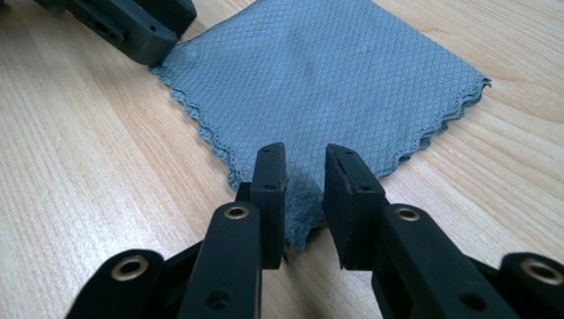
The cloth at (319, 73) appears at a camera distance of 13.9 cm.
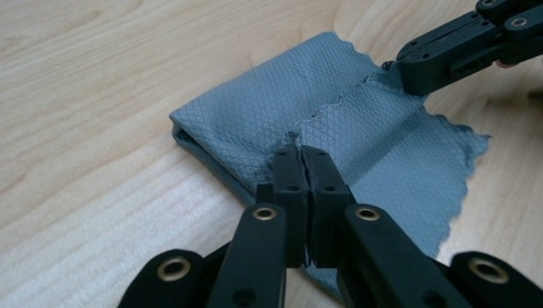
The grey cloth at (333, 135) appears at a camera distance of 11.3 cm.
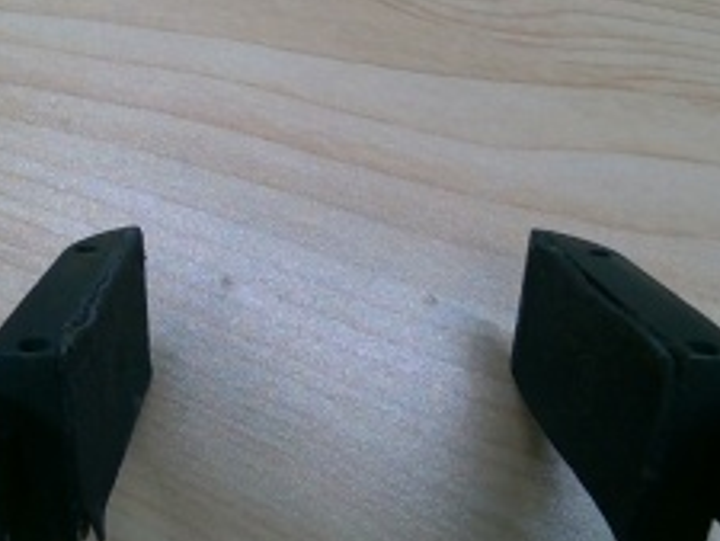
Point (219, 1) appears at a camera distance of 14.3 cm.
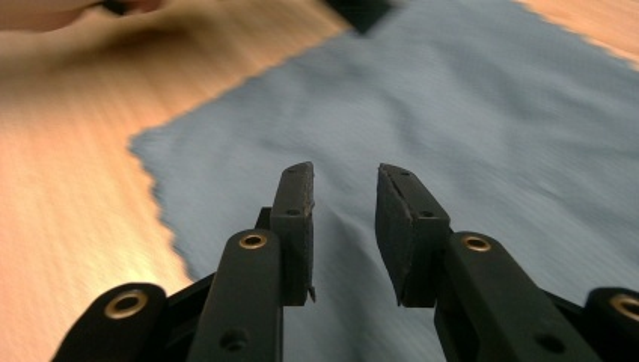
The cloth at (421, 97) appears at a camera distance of 16.9 cm.
